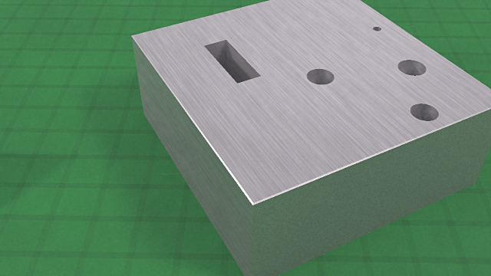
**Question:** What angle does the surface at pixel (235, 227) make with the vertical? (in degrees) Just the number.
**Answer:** 0

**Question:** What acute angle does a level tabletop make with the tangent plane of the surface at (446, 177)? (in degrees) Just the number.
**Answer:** 90

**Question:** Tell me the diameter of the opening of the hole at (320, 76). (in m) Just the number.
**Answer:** 0.014

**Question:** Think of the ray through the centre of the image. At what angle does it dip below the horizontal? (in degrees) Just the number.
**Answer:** 42

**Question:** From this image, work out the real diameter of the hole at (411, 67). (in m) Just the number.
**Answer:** 0.014

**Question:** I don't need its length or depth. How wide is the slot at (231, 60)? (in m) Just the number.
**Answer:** 0.013

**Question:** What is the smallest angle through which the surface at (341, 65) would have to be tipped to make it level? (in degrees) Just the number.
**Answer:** 0

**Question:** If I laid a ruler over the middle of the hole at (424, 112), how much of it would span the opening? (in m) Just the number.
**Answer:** 0.013

